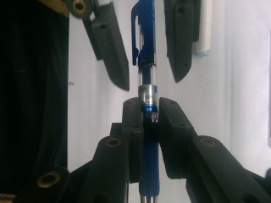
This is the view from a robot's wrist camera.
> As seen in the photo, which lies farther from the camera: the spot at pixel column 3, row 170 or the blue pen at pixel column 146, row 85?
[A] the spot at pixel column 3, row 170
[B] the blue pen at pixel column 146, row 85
A
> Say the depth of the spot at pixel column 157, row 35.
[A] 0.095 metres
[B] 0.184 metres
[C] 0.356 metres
B
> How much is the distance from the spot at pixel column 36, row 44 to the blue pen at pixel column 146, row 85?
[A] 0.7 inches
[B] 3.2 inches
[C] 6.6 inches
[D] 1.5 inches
C
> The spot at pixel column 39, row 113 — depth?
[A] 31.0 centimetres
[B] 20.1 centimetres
B
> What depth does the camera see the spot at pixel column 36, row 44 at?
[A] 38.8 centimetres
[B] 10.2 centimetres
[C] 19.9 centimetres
C
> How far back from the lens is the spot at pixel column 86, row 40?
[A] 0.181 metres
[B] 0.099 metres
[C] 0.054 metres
A
